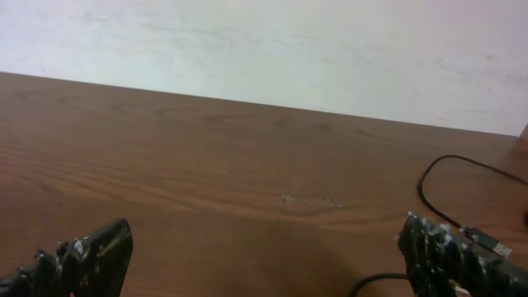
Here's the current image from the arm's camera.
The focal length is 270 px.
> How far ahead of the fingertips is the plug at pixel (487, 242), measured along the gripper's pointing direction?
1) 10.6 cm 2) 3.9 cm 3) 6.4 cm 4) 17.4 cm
4
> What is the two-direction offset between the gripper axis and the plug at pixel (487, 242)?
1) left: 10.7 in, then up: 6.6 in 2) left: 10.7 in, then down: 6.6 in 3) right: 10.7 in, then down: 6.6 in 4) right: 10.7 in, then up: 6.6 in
3
